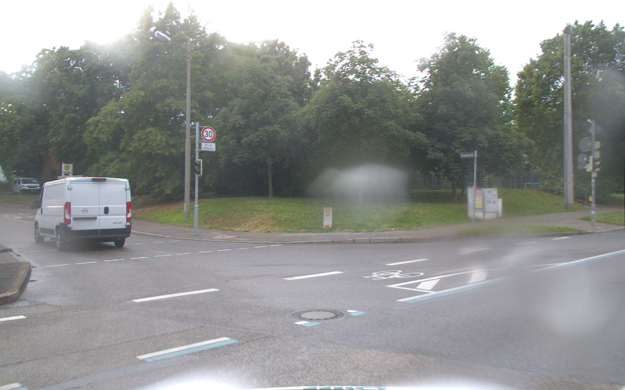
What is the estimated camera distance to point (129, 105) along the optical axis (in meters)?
33.6

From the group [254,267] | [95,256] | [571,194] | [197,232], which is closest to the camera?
[254,267]

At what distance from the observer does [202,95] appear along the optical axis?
34.8 metres

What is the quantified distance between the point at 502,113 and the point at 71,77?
32913 millimetres

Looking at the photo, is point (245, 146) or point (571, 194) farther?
point (571, 194)

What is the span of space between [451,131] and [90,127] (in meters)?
28.3

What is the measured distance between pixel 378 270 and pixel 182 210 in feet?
75.3

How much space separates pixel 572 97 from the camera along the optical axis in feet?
123

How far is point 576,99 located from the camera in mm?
37491

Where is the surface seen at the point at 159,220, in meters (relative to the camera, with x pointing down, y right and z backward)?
(1.60, -9.28, -30.82)

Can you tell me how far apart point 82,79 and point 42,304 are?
38.0 metres

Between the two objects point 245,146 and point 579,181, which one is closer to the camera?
point 245,146

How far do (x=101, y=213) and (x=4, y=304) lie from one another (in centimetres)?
827

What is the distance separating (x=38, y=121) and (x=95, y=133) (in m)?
17.6

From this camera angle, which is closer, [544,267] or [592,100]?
[544,267]

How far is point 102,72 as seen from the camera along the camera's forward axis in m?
44.1

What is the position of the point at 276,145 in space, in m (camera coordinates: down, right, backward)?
(-3.01, -2.78, -35.62)

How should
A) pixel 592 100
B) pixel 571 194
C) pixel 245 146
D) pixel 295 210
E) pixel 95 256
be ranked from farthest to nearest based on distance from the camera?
pixel 592 100 > pixel 571 194 > pixel 245 146 > pixel 295 210 > pixel 95 256

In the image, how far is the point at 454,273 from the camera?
1034 cm

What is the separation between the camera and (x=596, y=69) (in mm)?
37901

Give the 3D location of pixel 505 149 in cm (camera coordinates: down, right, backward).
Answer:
(-212, 971, -2719)

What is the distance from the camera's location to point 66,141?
41620 millimetres

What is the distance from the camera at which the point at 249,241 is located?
1912 centimetres
